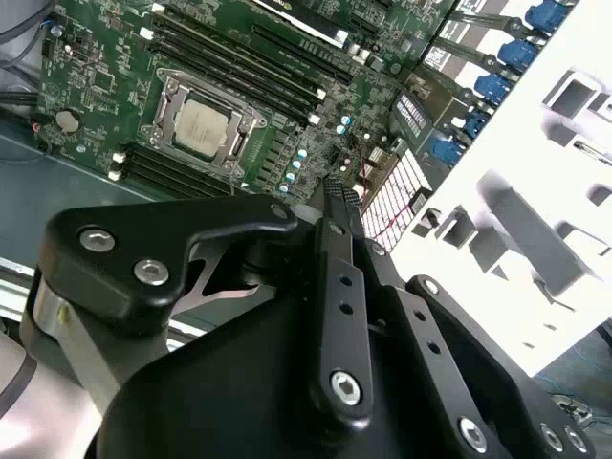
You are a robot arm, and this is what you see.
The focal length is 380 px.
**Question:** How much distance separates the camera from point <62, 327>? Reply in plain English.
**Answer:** Point <62, 327> appears at a camera distance of 7.3 centimetres.

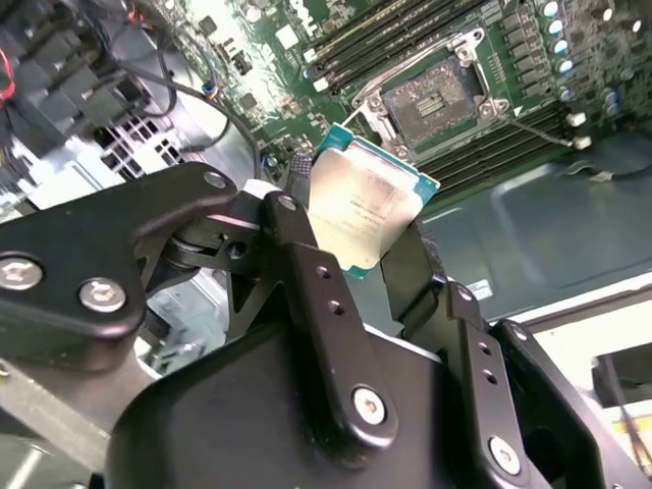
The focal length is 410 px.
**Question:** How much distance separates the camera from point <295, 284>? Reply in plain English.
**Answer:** Point <295, 284> appears at a camera distance of 8.1 centimetres.

